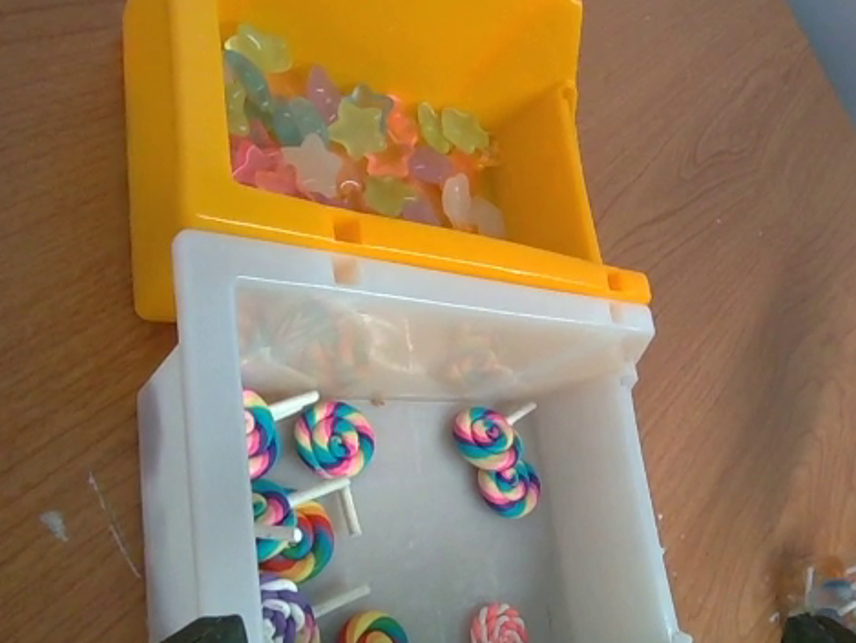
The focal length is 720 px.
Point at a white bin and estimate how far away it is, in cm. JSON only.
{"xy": [400, 342], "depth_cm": 19.3}
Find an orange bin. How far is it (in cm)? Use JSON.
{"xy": [477, 37], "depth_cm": 25.6}
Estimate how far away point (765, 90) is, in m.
0.54
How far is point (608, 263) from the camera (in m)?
0.35
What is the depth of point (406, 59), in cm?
25.9
